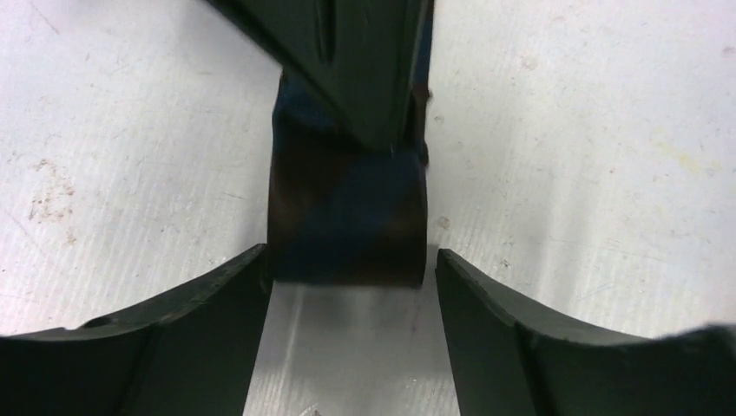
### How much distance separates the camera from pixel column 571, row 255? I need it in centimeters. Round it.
That's 16 centimeters.

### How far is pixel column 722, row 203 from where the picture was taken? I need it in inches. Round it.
It's roughly 6 inches from the lens.

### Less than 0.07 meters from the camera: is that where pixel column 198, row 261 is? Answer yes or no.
No.

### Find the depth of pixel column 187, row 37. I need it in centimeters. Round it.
Around 16 centimeters.

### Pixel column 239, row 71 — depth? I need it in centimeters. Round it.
16 centimeters from the camera.

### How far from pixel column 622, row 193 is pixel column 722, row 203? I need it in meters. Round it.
Around 0.04 meters.

